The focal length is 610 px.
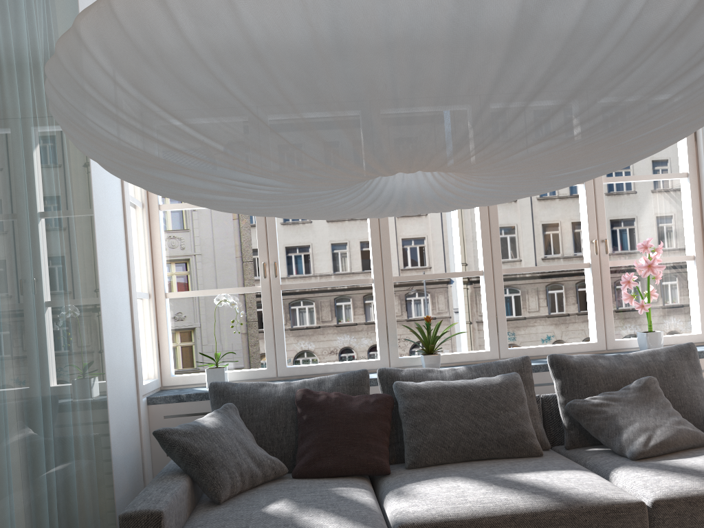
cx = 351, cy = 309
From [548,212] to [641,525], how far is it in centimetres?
5216

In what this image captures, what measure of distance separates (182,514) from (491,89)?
2.04 metres

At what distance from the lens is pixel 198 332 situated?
2369 inches

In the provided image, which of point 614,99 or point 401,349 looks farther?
point 401,349

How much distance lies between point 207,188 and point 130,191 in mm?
30422

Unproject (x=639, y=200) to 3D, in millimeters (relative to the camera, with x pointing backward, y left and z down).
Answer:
(-48346, -22880, -8693)

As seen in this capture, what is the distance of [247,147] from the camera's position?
1.01 meters

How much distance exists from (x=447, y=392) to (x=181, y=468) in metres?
1.28

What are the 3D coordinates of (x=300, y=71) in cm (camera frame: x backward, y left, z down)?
(-81, 7, -32)

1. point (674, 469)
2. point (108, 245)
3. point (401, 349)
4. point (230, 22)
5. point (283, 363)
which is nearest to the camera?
point (230, 22)

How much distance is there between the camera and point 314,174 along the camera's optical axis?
1131mm

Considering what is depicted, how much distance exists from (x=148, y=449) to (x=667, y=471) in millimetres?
2517

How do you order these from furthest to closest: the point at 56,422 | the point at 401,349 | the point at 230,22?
the point at 401,349, the point at 56,422, the point at 230,22

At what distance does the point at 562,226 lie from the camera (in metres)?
50.8

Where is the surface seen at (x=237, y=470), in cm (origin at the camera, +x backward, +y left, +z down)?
(-261, 49, 69)

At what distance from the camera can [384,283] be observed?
3.73 m

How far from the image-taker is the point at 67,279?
2328 millimetres

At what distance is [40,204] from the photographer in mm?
2139

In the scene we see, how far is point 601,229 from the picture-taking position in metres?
3.83

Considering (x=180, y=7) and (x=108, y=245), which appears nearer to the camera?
(x=180, y=7)

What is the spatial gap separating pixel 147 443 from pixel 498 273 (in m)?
2.28

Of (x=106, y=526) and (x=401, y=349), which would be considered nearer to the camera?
(x=106, y=526)

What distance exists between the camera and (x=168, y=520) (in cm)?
215
